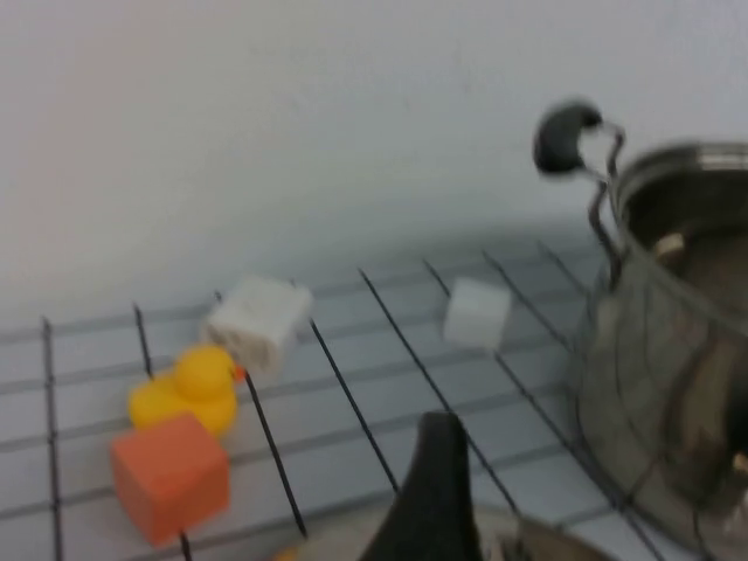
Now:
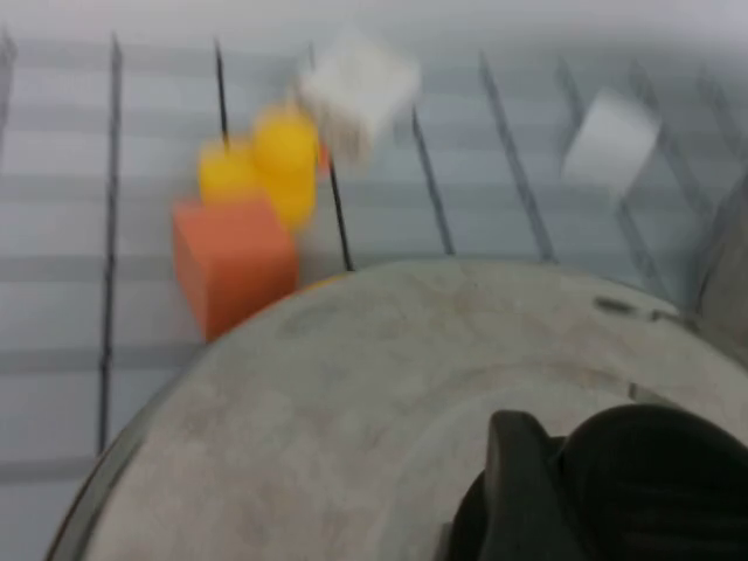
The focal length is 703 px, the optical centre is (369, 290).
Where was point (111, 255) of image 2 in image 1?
[56, 497]
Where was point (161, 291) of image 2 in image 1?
[110, 515]
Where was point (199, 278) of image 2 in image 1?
[145, 494]
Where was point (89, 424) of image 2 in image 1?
out of view
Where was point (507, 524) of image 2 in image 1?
on the gripper
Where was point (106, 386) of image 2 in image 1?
out of view
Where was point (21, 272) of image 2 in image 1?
out of view
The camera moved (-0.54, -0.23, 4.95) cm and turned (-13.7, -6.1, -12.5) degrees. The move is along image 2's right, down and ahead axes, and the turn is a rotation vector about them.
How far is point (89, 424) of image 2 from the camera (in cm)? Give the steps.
Same point in image 1: out of view, so can't triangulate
Estimated depth ≈ 25.2 cm
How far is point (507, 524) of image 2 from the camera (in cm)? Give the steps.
Same point in image 1: it moves with the camera, so can't triangulate
Estimated depth ≈ 7.7 cm
